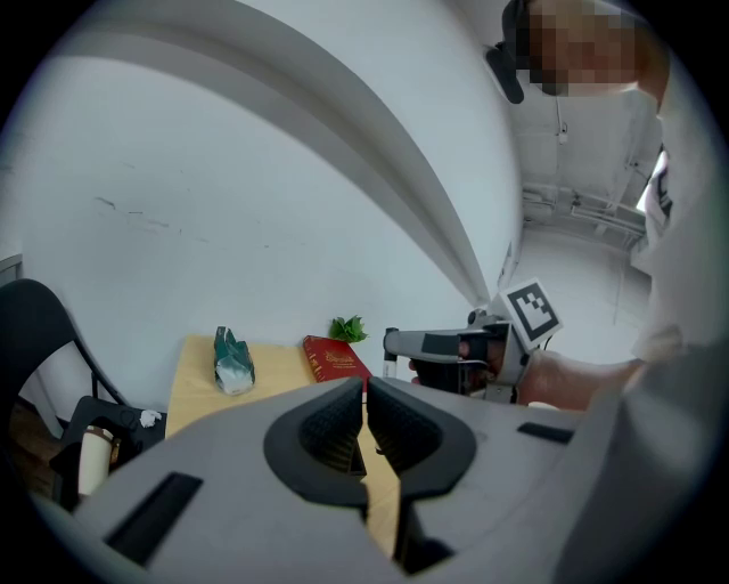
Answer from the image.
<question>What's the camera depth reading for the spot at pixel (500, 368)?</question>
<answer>13 cm</answer>
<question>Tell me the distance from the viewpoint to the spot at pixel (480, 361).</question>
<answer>15 cm</answer>
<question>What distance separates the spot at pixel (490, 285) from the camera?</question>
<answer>147 cm</answer>
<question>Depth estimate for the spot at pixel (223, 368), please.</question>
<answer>26 cm</answer>
